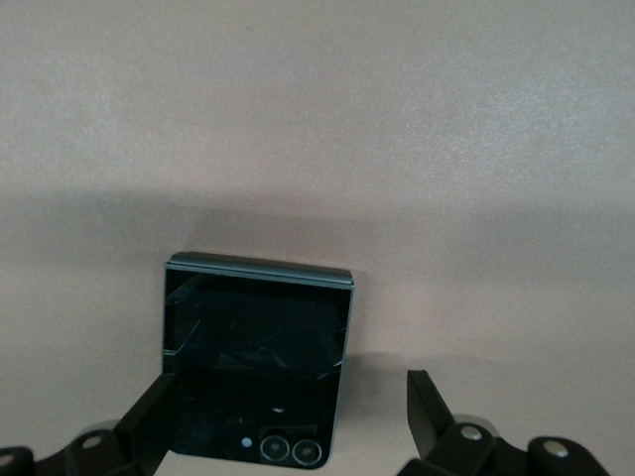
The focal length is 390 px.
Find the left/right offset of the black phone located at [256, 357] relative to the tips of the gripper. 1.4 centimetres left
